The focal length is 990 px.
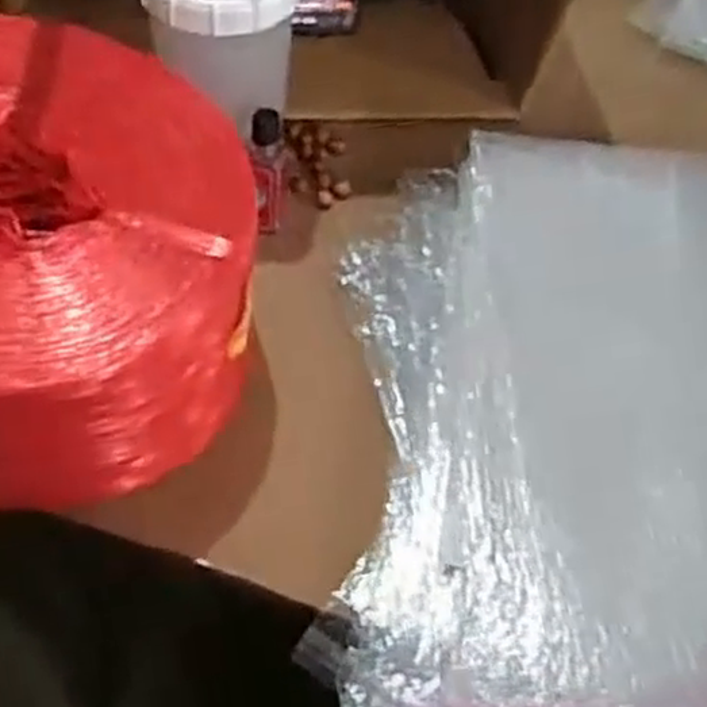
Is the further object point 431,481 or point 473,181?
point 473,181

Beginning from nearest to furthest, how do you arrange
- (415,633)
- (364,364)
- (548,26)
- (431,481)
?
(415,633) → (431,481) → (364,364) → (548,26)

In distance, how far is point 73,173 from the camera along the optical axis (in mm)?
537

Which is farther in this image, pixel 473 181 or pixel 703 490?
pixel 473 181

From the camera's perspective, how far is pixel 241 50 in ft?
2.126

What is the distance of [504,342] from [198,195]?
203 millimetres

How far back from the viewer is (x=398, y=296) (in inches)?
25.50

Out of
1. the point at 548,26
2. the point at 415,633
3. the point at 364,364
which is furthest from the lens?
the point at 548,26

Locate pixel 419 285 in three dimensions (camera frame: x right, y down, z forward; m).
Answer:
(0.041, -0.042, 0.645)

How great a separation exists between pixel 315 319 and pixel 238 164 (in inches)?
4.76

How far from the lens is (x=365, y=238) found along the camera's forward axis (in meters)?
0.687

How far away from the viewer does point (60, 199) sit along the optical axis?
53.7 cm

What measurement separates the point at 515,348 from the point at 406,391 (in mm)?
70

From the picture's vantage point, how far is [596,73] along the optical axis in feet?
3.025

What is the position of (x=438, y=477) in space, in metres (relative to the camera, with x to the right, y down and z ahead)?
(0.047, 0.070, 0.550)

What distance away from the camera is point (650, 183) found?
0.685m

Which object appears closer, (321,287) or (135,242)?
(135,242)

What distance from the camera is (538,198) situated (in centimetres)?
66.0

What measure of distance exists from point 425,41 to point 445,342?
323 millimetres

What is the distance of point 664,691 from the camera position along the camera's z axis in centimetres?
48.4

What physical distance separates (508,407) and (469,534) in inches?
3.42

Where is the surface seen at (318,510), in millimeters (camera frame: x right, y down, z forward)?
(-23, 99, 615)

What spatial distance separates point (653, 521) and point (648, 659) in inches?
3.30
